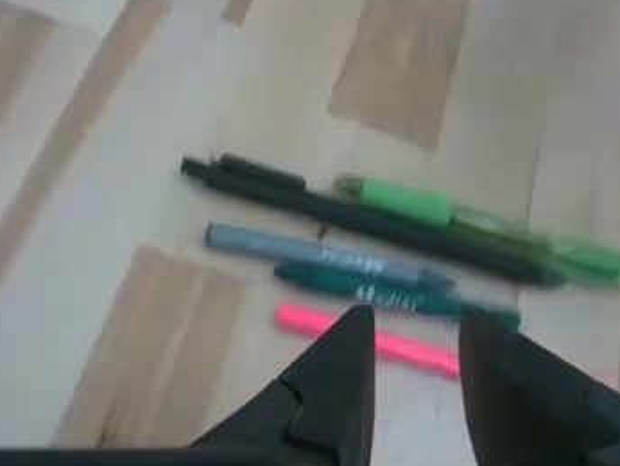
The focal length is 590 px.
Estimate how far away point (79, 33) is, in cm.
22.0
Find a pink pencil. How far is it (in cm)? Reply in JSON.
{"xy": [301, 321], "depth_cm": 19.3}
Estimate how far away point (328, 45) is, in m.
0.245
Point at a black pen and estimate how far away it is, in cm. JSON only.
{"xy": [346, 215], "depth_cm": 21.2}
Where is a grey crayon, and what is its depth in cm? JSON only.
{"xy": [226, 237], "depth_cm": 20.0}
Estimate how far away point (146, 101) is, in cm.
21.5
